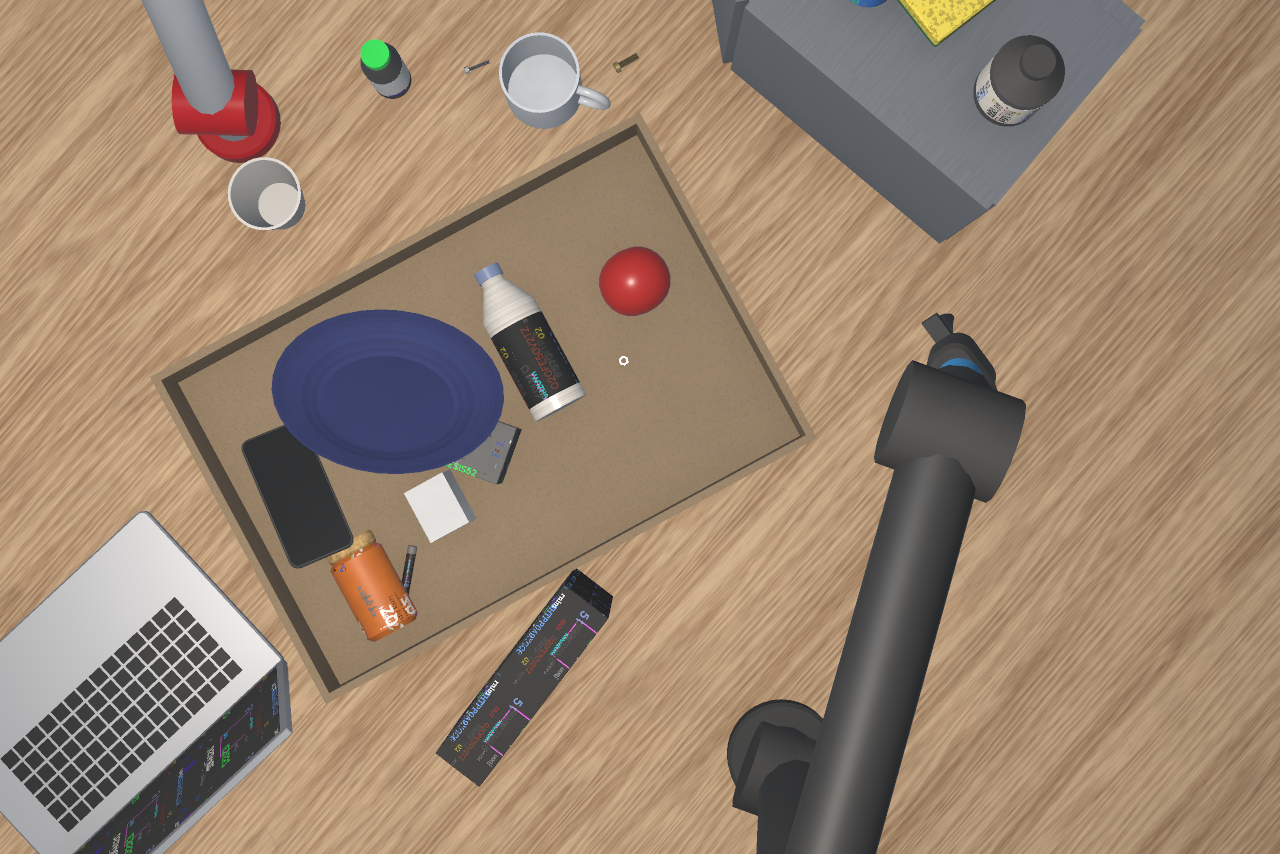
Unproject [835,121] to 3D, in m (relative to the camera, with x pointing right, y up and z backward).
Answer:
(0.203, 0.317, -1.903)

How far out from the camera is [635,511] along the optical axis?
2041 mm

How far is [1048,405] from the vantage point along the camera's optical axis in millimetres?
2045

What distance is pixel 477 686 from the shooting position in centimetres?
204.1

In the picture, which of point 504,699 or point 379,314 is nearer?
point 504,699

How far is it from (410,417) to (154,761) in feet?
1.620

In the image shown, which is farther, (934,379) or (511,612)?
(511,612)

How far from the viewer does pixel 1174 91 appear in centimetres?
205.1

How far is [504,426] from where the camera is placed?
1.959 meters

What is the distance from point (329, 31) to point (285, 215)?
0.698ft

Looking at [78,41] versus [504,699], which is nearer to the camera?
[504,699]

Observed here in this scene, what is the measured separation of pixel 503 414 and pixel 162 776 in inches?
21.44

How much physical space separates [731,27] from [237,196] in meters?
0.563

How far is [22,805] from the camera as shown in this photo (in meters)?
2.028

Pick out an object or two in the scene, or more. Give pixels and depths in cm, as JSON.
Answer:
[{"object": "cup", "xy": [266, 195], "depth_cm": 204.6}, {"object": "bottle", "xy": [385, 69], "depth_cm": 193.8}]

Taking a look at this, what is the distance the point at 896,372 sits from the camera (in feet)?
6.713

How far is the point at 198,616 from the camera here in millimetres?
2031

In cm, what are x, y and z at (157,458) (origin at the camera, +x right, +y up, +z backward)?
(-53.9, -3.5, -204.6)
